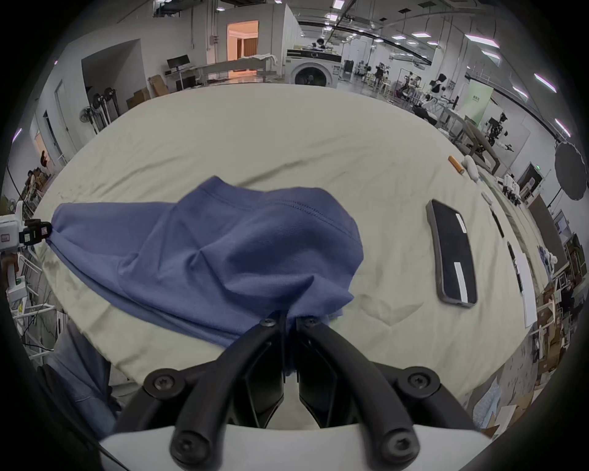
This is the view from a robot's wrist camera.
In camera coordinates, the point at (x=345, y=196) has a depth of 0.219 m.
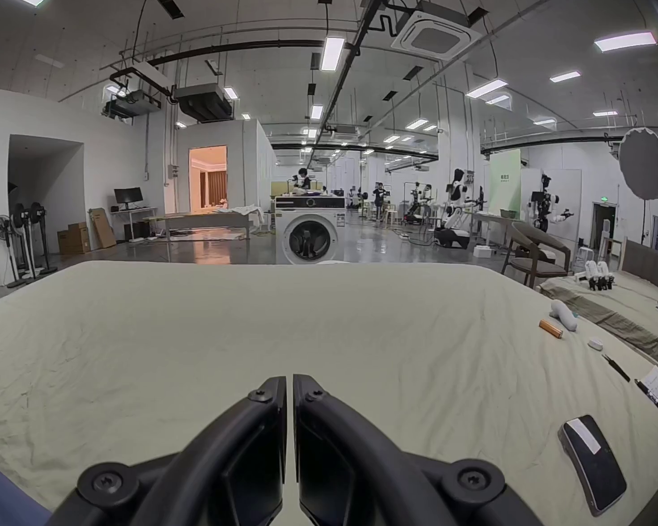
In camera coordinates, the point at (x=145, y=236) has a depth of 4.985 m.
